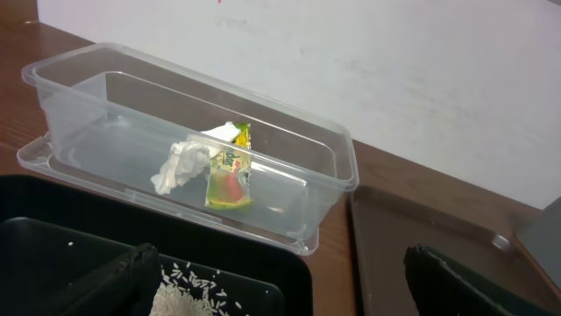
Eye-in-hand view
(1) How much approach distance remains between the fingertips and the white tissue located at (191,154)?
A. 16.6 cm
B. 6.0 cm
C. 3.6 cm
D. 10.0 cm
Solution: A
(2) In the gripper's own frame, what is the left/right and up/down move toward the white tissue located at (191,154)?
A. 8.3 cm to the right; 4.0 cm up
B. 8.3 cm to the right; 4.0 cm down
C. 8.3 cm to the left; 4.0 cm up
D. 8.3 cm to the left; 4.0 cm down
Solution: D
